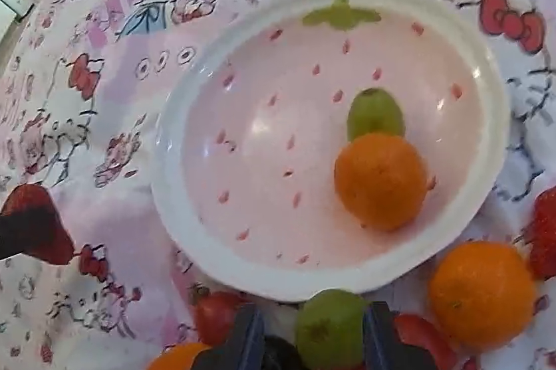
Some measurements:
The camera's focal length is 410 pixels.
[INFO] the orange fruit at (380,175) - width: 4.4 cm.
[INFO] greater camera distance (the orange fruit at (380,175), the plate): The plate.
